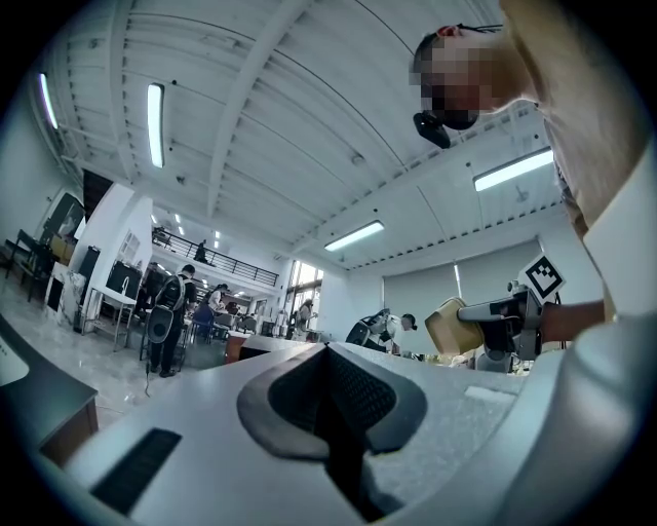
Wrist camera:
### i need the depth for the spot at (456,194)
Its depth is about 1.691 metres.

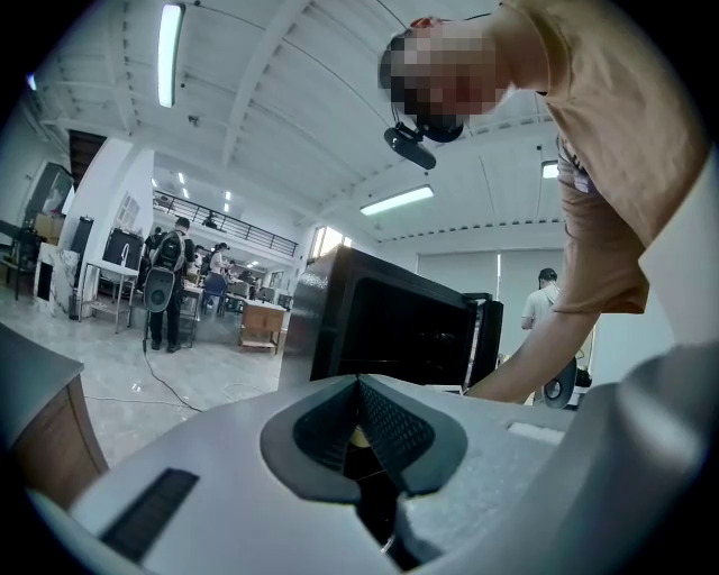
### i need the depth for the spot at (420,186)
Its depth is about 1.800 metres.

